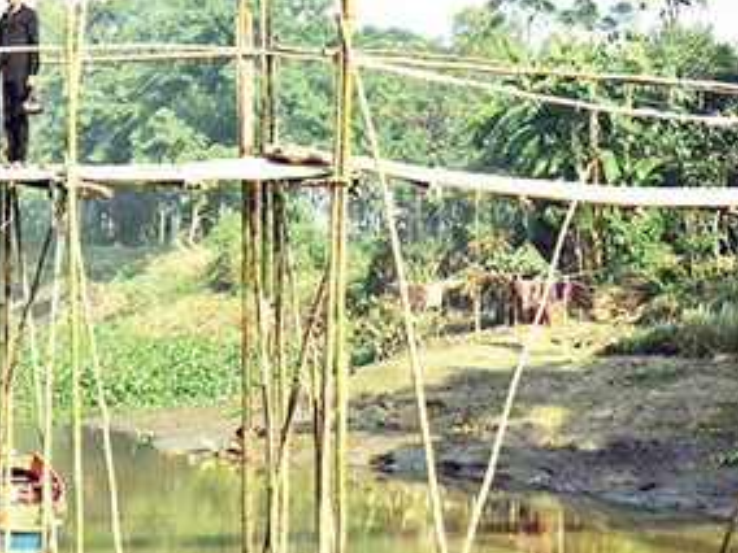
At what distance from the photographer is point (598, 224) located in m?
24.0

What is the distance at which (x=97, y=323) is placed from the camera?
31.7 metres

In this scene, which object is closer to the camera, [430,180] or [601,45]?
[430,180]

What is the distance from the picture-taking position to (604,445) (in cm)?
1850

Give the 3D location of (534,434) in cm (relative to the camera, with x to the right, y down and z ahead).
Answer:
(187, 179, 1917)

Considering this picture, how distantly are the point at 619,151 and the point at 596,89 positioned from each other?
104 centimetres

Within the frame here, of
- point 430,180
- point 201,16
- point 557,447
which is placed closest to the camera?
point 430,180

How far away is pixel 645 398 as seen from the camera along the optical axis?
19.4 meters

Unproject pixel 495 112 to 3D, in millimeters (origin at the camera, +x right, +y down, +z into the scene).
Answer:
(2000, -2595, 26526)

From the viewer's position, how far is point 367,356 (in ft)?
78.7

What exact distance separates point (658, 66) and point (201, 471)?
11399mm

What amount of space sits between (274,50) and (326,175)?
0.98 m

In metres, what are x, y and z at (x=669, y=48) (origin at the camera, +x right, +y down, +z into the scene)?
(4.88, -3.71, 27.12)

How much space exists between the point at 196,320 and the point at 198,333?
4.41 ft

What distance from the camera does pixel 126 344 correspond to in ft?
92.0

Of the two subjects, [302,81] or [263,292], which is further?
[302,81]

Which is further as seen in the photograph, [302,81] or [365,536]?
[302,81]

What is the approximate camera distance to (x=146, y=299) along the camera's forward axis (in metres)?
32.2

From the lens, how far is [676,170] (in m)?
25.1

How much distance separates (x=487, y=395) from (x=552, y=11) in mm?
18910

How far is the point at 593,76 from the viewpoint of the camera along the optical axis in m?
9.41

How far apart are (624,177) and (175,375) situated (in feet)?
24.1

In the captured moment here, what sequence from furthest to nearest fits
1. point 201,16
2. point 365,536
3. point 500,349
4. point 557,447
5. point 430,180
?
point 201,16 → point 500,349 → point 557,447 → point 365,536 → point 430,180
